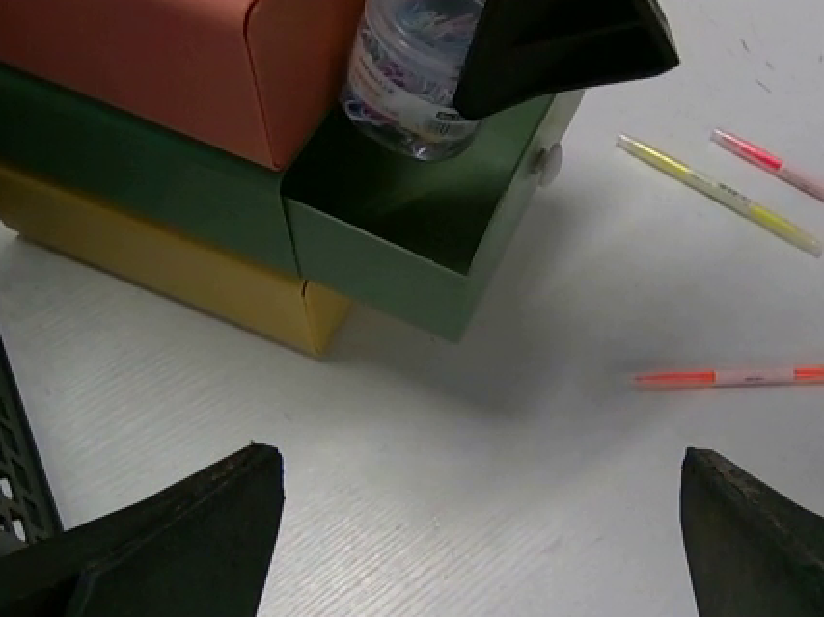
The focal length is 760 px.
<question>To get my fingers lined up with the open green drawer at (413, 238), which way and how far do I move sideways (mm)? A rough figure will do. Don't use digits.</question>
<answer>Left: thirty-one millimetres</answer>
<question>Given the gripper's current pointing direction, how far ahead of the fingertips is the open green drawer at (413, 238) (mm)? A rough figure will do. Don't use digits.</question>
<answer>One hundred forty-eight millimetres</answer>
